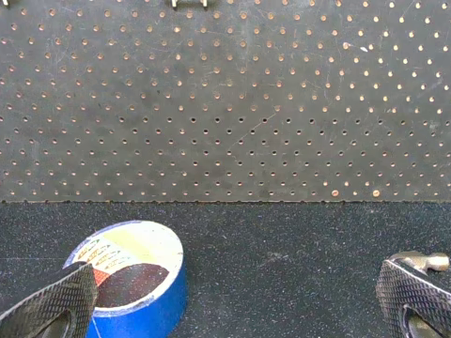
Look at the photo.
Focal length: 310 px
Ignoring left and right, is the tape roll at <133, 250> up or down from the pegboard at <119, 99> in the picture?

down

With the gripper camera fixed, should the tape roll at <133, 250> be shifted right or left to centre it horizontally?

right

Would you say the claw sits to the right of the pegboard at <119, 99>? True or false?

true

